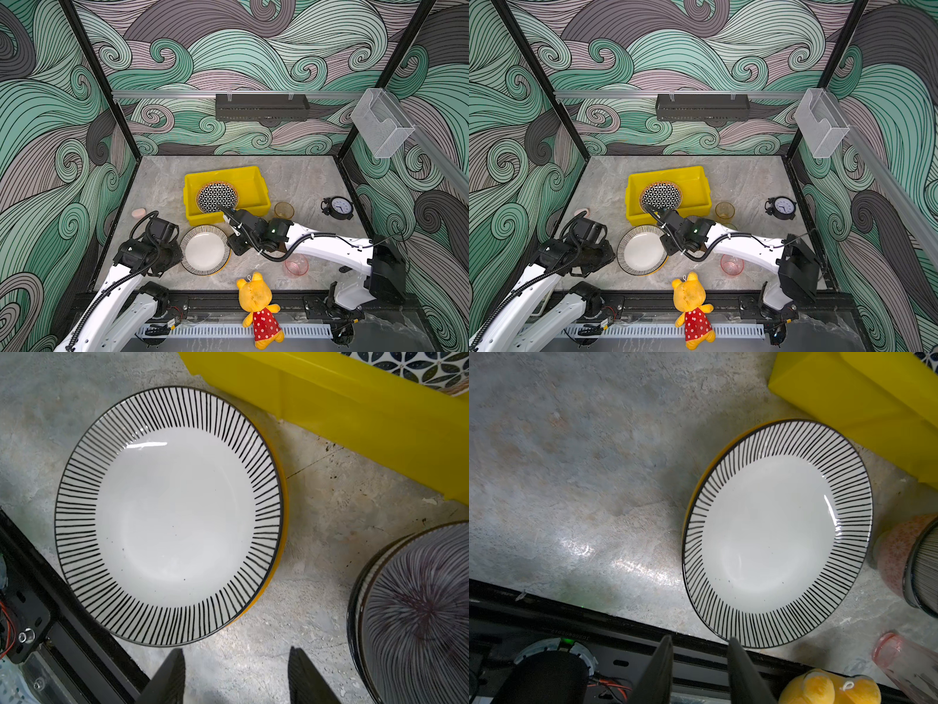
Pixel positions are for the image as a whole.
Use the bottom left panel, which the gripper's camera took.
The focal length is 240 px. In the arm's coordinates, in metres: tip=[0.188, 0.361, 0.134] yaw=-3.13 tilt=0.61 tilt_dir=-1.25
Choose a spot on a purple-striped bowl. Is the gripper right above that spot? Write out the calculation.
Purple-striped bowl: pixel (457, 625)
Spot straight below the gripper: (261, 599)
Offset right in the picture ≈ 0.130 m
Offset up in the picture ≈ -0.004 m
Picture right, in the arm's axes = (cos(yaw), sin(yaw)) = (cos(-3.13), sin(-3.13)) = (-1.000, -0.012)
Picture up, in the arm's axes = (-sin(yaw), cos(yaw)) = (0.012, -1.000)
Move = offset right · picture right + offset up · picture up = 0.130 · (-1.000, -0.012) + (-0.004) · (0.012, -1.000) = (-0.130, 0.002) m
New position = tip + move = (0.188, 0.361) + (-0.130, 0.002) = (0.058, 0.363) m
Length of the move = √((-0.130)² + 0.002²) = 0.130 m
Lined up (within 0.02 m)? 0.130 ≥ 0.02, so no
